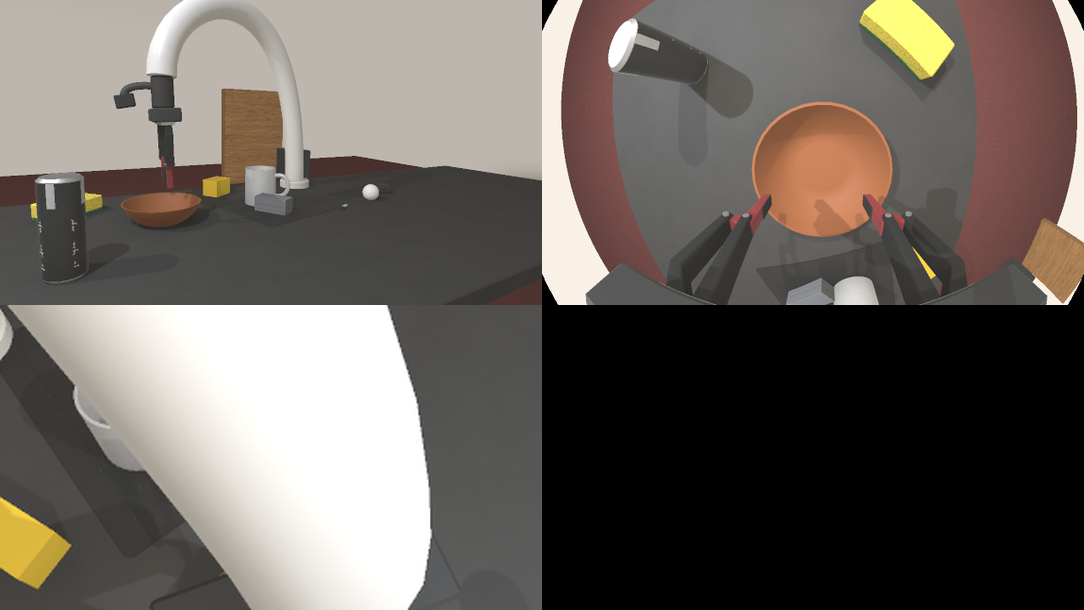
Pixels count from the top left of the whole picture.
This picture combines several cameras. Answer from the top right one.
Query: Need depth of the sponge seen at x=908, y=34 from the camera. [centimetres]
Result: Approx. 16.2 centimetres
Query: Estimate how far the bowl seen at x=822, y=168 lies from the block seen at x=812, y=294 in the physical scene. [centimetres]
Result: Approx. 21.0 centimetres
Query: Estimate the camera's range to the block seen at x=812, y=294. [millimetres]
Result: Approx. 237 millimetres
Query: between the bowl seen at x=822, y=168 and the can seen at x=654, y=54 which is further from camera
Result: The bowl
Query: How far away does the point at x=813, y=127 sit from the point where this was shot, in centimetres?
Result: Approx. 20.9 centimetres
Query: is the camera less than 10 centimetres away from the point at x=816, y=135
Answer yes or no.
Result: No
